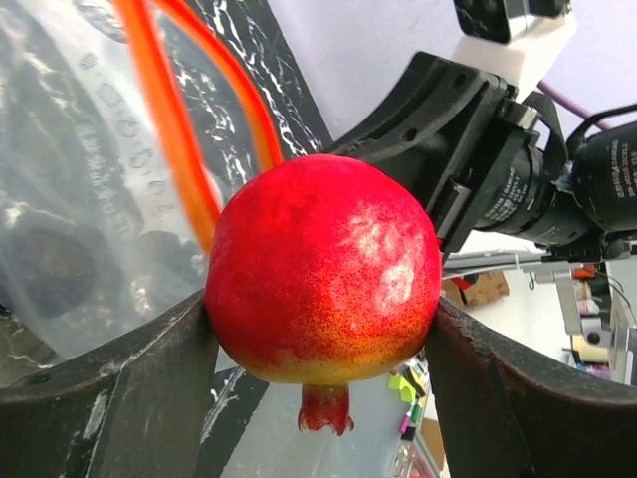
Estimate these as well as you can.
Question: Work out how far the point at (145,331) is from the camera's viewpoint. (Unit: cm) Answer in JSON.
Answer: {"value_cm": 10.2}

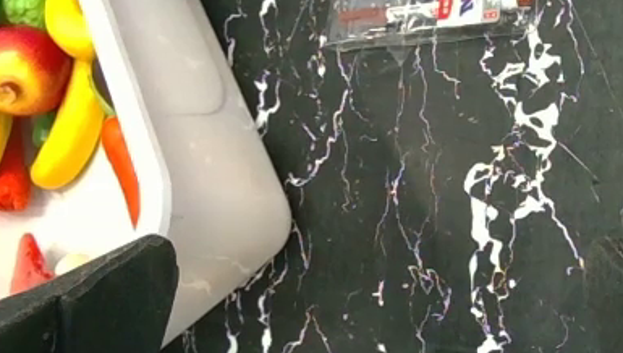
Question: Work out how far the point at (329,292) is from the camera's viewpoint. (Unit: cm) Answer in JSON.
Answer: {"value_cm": 47.4}

